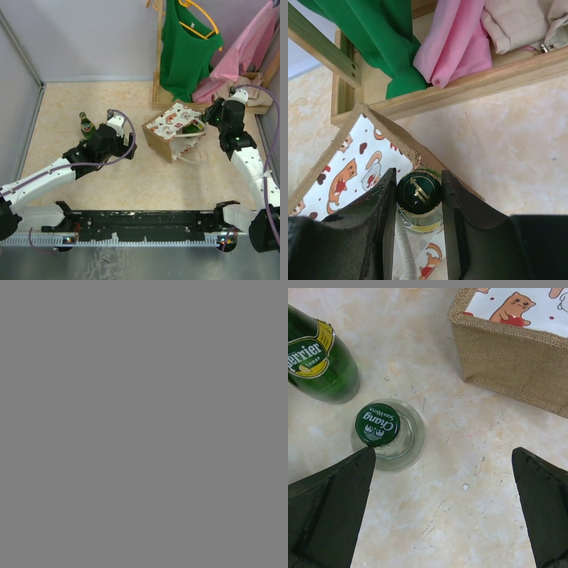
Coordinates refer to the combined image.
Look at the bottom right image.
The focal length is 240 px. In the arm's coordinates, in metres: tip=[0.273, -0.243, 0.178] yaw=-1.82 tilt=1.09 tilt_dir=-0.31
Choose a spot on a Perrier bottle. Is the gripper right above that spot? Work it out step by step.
Perrier bottle: at (305, 353)
Spot straight below the gripper: (433, 464)
Error right in the picture ≈ -0.107 m
Error up in the picture ≈ 0.081 m
Picture right, in the arm's axes = (cos(yaw), sin(yaw)) = (cos(-1.82), sin(-1.82)) = (-0.247, -0.969)
Picture up, in the arm's axes = (-sin(yaw), cos(yaw)) = (0.969, -0.247)
Move = error right × picture right + error up × picture up = -0.107 × (-0.247, -0.969) + 0.081 × (0.969, -0.247) = (0.105, 0.084) m
Goal = tip + move = (0.273, -0.243) + (0.105, 0.084) = (0.378, -0.159) m
Length of the move = √(0.105² + 0.084²) = 0.134 m
Lined up (within 0.02 m)? 0.134 ≥ 0.02, so no
